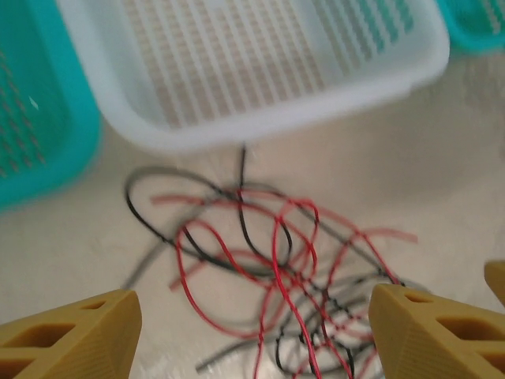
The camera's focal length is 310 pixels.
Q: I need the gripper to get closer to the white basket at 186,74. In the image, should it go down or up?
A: up
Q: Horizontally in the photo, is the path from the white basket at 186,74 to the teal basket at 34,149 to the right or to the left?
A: left
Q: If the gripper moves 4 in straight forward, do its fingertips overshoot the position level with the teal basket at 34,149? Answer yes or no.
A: no
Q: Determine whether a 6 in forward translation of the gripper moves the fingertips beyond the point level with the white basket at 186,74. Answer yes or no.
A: no
